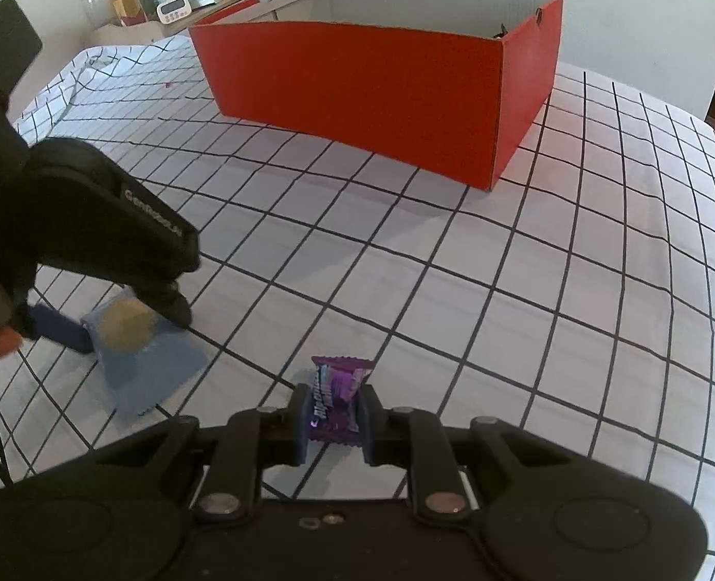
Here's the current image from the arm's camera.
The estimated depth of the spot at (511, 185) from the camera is 24.1 cm.
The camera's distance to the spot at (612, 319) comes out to 17.7 cm.
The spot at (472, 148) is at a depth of 21.5 cm.
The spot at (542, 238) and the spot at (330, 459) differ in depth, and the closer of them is the spot at (330, 459).
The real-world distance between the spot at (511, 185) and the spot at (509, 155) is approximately 2.6 cm.
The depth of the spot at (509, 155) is 24.7 cm.
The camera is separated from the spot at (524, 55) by 18.9 cm.
